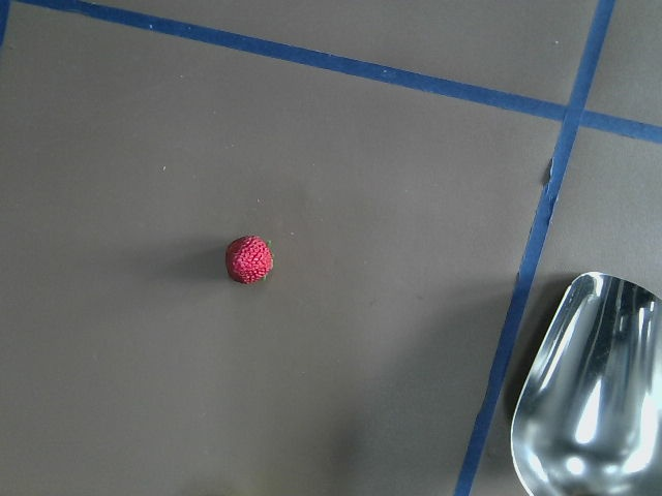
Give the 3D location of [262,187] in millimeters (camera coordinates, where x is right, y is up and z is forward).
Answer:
(-48, 40, 325)

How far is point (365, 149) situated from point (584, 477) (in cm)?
24.7

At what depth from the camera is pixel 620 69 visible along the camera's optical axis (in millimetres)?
294

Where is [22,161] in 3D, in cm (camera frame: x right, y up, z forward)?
(-22.3, 6.1, 34.4)

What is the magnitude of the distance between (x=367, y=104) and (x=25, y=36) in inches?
9.75

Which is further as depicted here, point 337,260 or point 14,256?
point 14,256

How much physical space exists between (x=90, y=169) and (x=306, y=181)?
0.508 feet

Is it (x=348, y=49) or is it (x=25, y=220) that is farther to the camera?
(x=25, y=220)

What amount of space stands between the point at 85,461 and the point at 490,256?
32.8 cm

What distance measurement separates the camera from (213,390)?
34.0 cm

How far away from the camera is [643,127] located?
29.5cm

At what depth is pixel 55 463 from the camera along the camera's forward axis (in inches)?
14.08

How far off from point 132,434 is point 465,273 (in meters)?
0.265

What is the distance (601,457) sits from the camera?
29.2cm

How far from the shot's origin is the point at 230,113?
32.4 centimetres

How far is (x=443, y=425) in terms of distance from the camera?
1.059 feet

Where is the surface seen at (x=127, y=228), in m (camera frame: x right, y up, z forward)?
(-0.145, 0.012, 0.338)

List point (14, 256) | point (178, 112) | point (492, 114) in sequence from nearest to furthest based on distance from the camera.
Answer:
point (492, 114), point (178, 112), point (14, 256)

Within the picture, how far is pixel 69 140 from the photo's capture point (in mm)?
338

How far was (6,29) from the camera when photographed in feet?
1.107

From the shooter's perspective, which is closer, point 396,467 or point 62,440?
point 396,467

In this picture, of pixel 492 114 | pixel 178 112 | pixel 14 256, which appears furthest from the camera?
pixel 14 256

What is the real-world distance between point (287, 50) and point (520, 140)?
0.533ft
